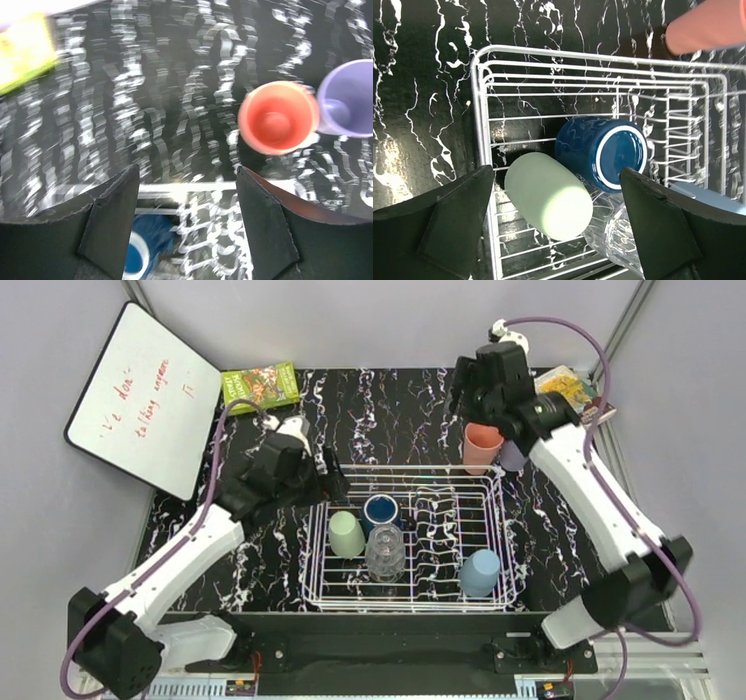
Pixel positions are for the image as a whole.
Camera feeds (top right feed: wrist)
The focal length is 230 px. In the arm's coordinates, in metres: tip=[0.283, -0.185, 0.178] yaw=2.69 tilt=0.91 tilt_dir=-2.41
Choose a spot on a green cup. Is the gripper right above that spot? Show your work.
Green cup: pixel (547, 196)
Where the gripper would land: (503, 150)
Offset right in the picture: about 0.014 m
Offset up in the picture: about -0.030 m
Picture right, in the arm's axes = (cos(yaw), sin(yaw)) = (cos(2.69), sin(2.69)) = (-0.900, 0.436)
Picture up, in the arm's axes = (-sin(yaw), cos(yaw)) = (-0.436, -0.900)
Move = offset right * picture right + offset up * picture up = 0.014 * (-0.900, 0.436) + (-0.030) * (-0.436, -0.900) = (0.000, 0.033) m
Target = tip + move = (0.283, -0.185) + (0.000, 0.033) = (0.283, -0.152) m
Length of the move = sqrt(0.000^2 + 0.033^2) = 0.033 m
Lined up (within 0.02 m)? 0.033 >= 0.02, so no
